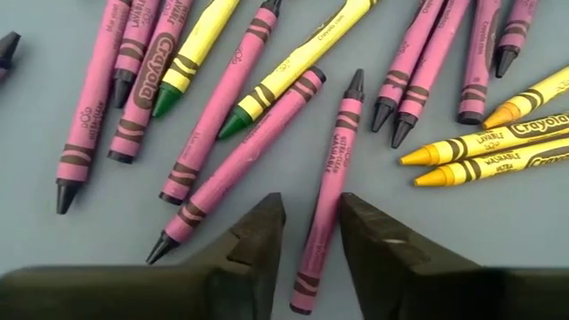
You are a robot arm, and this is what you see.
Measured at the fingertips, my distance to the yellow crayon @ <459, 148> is 6.2 cm.
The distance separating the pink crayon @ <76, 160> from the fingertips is 8.4 cm.
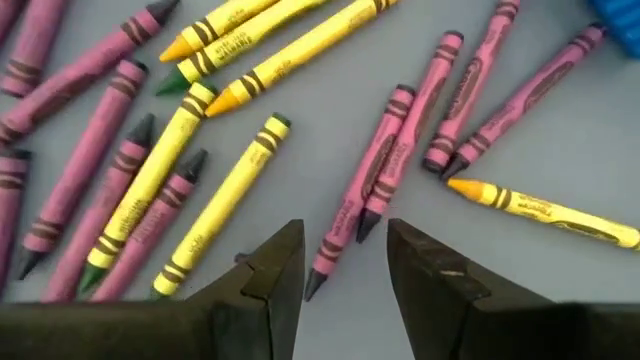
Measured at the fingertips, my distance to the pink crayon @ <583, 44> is 12.3 cm.
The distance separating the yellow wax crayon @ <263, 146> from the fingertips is 4.6 cm.
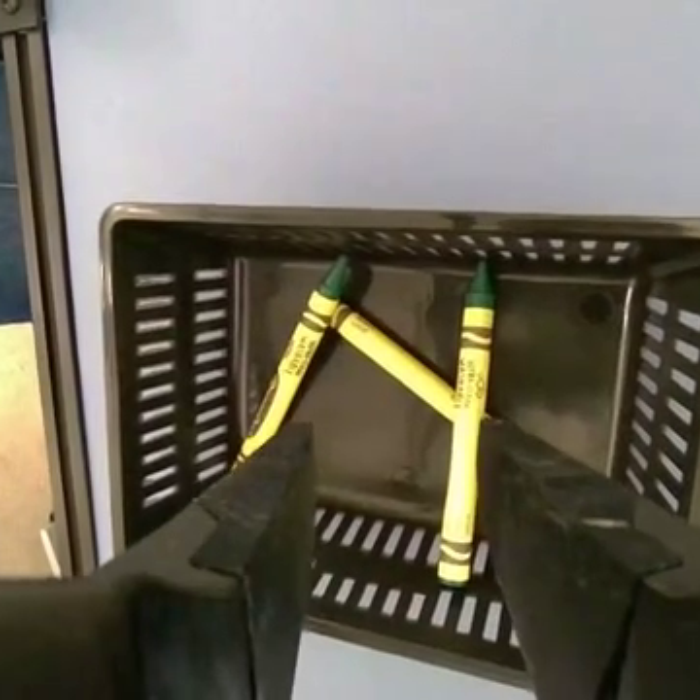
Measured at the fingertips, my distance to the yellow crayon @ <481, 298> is 8.5 cm.
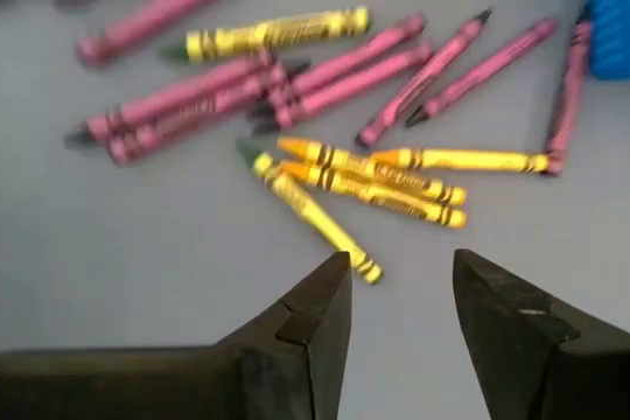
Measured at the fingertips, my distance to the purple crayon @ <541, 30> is 15.4 cm.
